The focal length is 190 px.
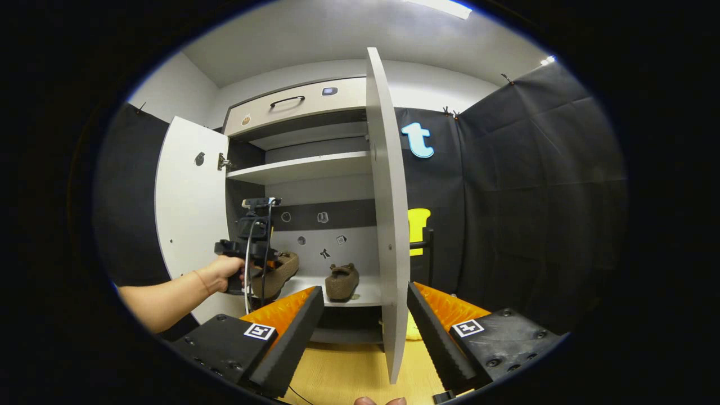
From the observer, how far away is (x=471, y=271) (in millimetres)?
988

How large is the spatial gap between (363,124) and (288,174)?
0.33m

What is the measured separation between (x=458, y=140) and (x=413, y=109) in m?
0.43

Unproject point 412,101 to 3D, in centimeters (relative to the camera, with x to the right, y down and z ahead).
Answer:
(41.8, -96.7, 118.6)

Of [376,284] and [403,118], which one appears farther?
[403,118]

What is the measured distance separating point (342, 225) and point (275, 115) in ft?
1.73

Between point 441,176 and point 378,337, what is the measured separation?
1.08 m

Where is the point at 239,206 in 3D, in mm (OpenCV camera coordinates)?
(-431, -1, 535)

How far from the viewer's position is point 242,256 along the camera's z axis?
28.4 centimetres

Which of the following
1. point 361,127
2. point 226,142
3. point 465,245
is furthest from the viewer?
point 465,245

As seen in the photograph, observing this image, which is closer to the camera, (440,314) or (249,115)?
(440,314)

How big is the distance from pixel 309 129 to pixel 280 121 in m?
0.12

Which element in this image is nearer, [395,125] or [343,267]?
[395,125]

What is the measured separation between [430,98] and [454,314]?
5.511ft

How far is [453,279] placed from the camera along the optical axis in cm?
107.7

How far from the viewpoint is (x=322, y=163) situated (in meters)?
0.49

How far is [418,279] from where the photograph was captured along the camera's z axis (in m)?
1.07

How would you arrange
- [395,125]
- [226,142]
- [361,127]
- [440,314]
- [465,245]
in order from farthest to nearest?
[465,245] → [361,127] → [226,142] → [395,125] → [440,314]

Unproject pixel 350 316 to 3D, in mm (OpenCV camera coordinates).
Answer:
(-43, 496, 593)

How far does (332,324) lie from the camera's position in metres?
0.54

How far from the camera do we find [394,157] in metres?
0.18

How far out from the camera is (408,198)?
107.7 cm

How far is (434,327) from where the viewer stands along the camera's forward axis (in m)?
0.07
